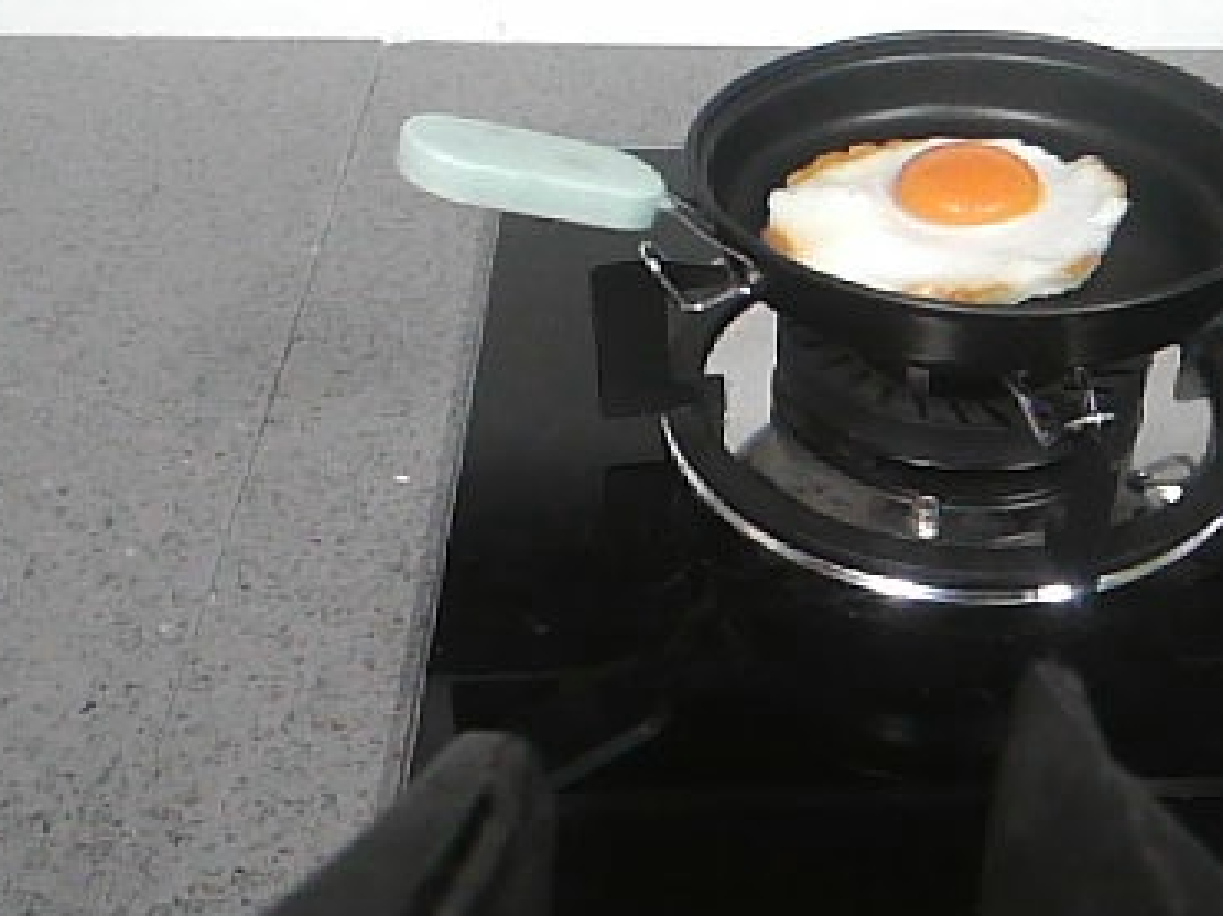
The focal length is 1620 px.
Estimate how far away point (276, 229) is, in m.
0.57
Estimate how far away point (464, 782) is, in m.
0.11
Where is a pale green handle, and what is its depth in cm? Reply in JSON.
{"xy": [471, 160], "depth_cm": 37.0}
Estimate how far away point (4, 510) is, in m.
0.45
